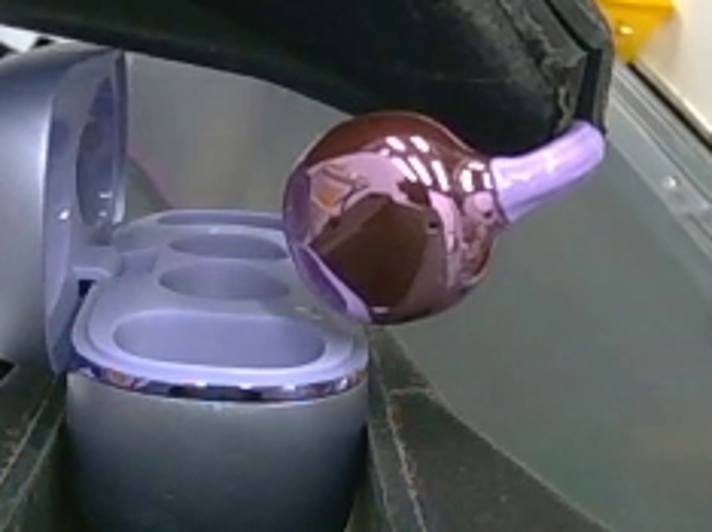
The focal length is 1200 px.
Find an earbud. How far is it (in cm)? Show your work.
Position in the image: (397, 214)
Edge pixels: (444, 126), (444, 311)
Size in pixels = 311 - 126 = 185 px
Actual size ~ 1.5 cm
Distance = focal length * actual size / size in pixels = 1200 * 1.5 / 185 = 9.7 cm
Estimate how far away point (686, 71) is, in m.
2.796
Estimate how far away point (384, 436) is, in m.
0.105
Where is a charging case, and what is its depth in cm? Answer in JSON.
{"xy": [214, 381], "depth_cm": 10.8}
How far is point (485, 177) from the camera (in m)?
0.096
